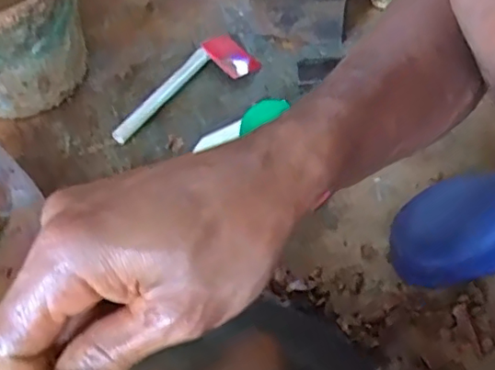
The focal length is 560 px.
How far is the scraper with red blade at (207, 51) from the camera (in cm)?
70.8
